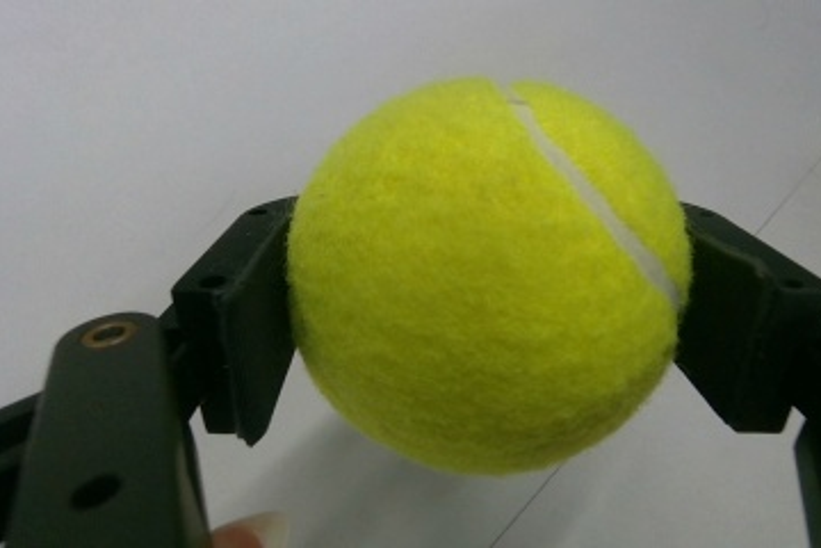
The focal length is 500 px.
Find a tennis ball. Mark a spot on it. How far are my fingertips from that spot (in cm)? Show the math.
Where the fingertips would meet: pixel (464, 252), depth ≈ 10.8 cm
Tennis ball: pixel (491, 256), depth ≈ 5.1 cm
Forward = object depth - fingertip depth = 5.1 - 10.8 = -5.7 cm
Right of the fingertips ≈ 0.0 cm
Down from the fingertips ≈ 0.3 cm
Distance = sqrt(forward^2 + right^2 + down^2) = sqrt((-5.7)^2 + 0.0^2 + 0.3^2) = 5.7 cm
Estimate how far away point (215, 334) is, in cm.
7.2
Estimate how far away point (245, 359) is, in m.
0.074
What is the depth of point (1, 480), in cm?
6.2
